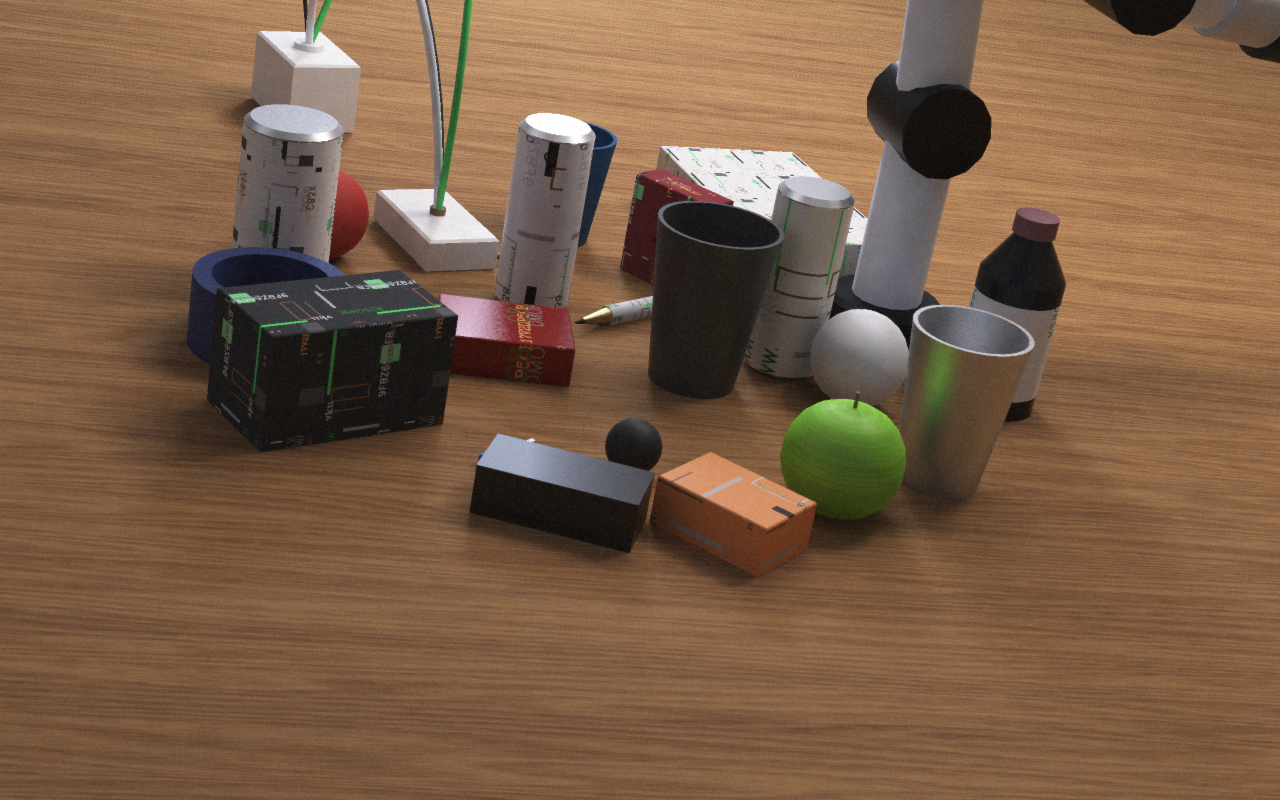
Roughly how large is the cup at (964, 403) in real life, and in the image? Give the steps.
Actual span ≈ 12.3 cm
Edges: (952, 499), (976, 309)
Span in pixels = √((976 − 952)² + (499 − 309)²) = 192 px
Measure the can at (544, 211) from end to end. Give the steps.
Actual span ≈ 13.3 cm
Edges: (531, 304), (559, 115)
Span in pixels = √((559 − 531)² + (304 − 115)²) = 191 px
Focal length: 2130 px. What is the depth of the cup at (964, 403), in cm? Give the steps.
Depth = focal length × actual span / span in pixels = 2130 × 12.3 / 192 = 136.5 cm
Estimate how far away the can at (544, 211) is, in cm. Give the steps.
Depth = focal length × actual span / span in pixels = 2130 × 13.3 / 191 = 148.3 cm
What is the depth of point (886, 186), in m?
1.501
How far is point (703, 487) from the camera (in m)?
1.228
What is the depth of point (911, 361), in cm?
132.2
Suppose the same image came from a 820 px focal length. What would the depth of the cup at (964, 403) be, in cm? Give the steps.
Depth = focal length × actual span / span in pixels = 820 × 12.3 / 192 = 52.5 cm
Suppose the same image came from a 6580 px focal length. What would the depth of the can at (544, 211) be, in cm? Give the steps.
Depth = focal length × actual span / span in pixels = 6580 × 13.3 / 191 = 458.2 cm
